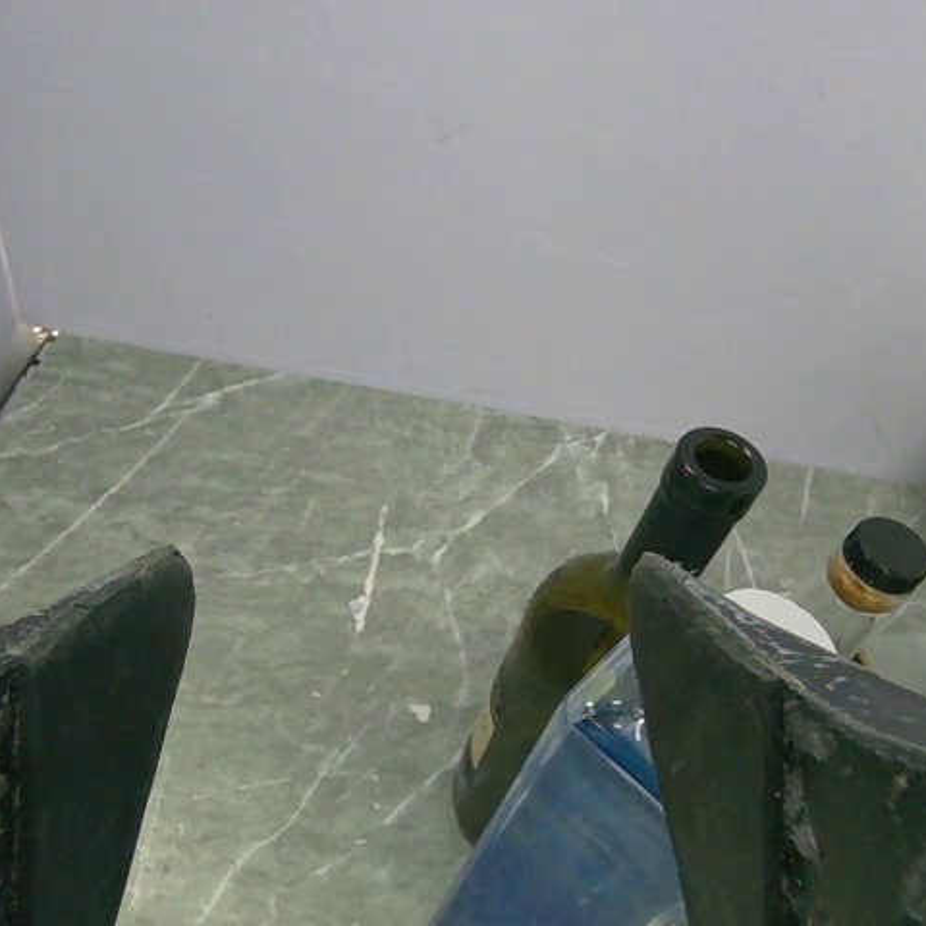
Query: Is the bottle @ (712, 477) right of the gripper or left of it?
(A) right
(B) left
Result: A
Query: How much more forward travel do the fingers need to be level with the bottle @ (712, 477)?
(A) 0.08 m
(B) 0.17 m
Result: A
